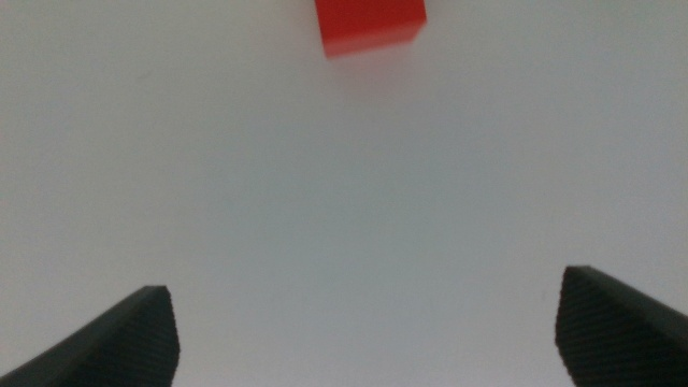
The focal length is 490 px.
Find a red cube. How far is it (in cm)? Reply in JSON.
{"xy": [369, 25], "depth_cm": 22.5}
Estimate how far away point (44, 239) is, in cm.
28.9
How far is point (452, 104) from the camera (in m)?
0.280
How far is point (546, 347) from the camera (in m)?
0.300
